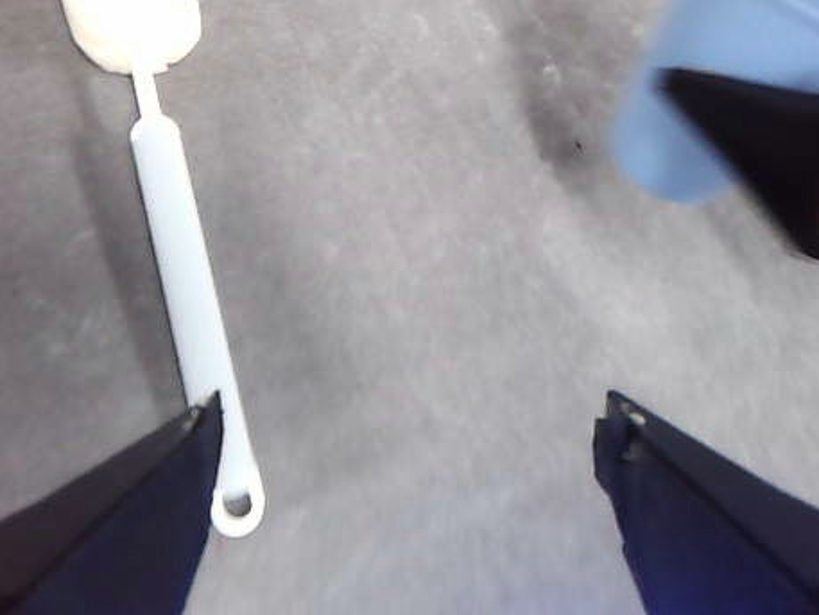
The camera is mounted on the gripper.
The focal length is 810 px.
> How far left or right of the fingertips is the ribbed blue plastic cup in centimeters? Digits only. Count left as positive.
-11.4
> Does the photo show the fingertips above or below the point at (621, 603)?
Above.
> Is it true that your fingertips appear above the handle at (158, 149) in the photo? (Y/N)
N.
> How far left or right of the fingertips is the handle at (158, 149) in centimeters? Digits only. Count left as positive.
+10.3
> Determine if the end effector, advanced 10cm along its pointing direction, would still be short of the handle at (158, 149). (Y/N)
Y.
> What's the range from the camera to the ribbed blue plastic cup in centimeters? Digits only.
27.8
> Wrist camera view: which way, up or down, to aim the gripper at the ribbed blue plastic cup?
up
